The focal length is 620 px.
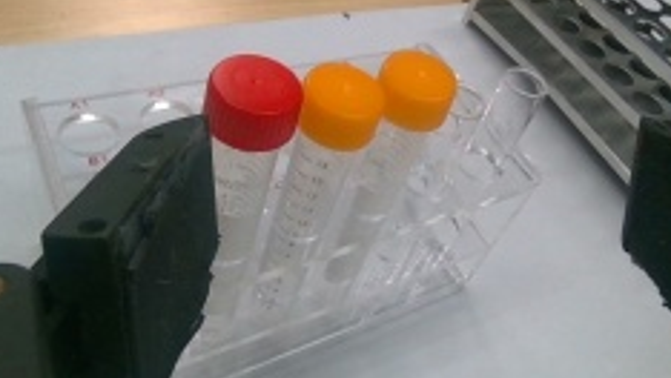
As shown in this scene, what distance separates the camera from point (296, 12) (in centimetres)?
41.6

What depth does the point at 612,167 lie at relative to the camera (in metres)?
0.350

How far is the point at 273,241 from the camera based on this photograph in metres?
0.180

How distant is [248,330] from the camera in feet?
0.712

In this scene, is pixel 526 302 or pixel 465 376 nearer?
pixel 465 376

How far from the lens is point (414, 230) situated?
0.201m

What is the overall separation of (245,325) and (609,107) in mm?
235

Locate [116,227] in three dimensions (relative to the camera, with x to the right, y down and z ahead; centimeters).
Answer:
(-2.4, 0.4, 6.9)

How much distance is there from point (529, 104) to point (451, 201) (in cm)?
4.0

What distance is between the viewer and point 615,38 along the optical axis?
0.330m

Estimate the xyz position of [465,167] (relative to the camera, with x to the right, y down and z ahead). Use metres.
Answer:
(0.045, -0.008, 0.215)

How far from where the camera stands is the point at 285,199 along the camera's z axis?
0.178 m

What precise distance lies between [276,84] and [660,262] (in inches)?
3.25

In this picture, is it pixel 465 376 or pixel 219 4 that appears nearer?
pixel 465 376

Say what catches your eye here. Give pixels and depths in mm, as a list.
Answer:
- red-capped tube (253,101): 131 mm

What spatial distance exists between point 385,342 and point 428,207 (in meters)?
0.071

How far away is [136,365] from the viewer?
0.072 meters

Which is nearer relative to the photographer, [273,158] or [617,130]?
[273,158]
